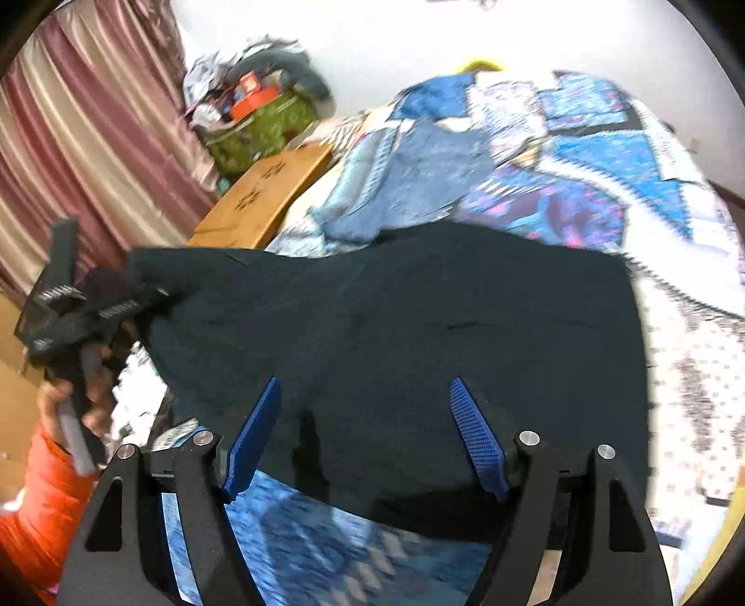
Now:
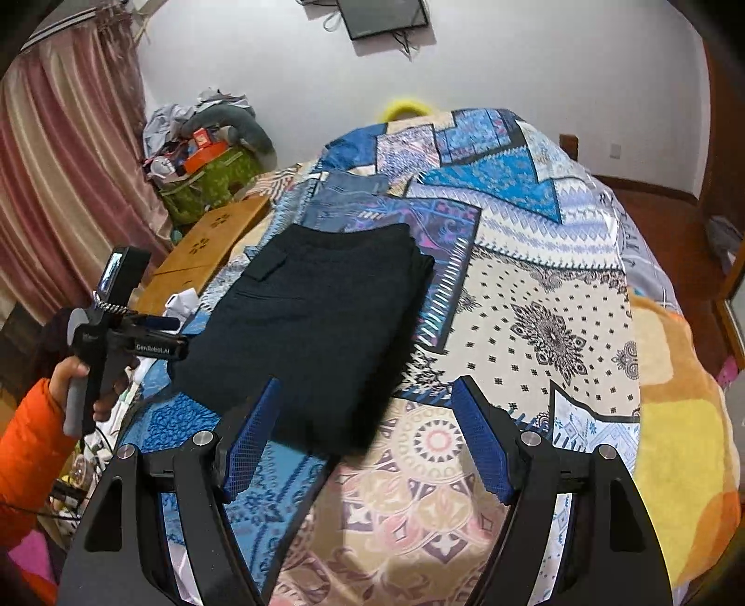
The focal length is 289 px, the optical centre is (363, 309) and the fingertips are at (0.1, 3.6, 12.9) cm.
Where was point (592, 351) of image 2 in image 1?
[718, 420]
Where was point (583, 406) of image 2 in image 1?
[701, 490]
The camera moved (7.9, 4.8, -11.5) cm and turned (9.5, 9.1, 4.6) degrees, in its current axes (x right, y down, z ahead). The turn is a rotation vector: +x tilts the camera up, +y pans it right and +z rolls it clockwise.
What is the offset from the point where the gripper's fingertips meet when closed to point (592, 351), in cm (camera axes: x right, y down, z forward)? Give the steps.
Match in image 1: (718, 420)
Lens distortion: too large to triangulate
Depth ≈ 23.0 cm
Right of the camera ≈ 24.2 cm
Down from the camera ≈ 4.4 cm
From the fingertips = (right, down, depth) − fingertips = (24.2, 4.4, 23.0) − (0.1, 3.6, 12.9) = (24.1, 0.8, 10.1) cm
Between the fingers? no
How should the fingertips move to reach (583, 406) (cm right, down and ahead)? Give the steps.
Match in image 1: (701, 490)
Lens distortion: too large to triangulate
Depth ≈ 18.8 cm
Right of the camera ≈ 19.4 cm
Down from the camera ≈ 8.6 cm
From the fingertips = (right, down, depth) − fingertips = (19.4, 8.6, 18.8) − (0.1, 3.6, 12.9) = (19.3, 5.0, 5.9) cm
Between the fingers? no
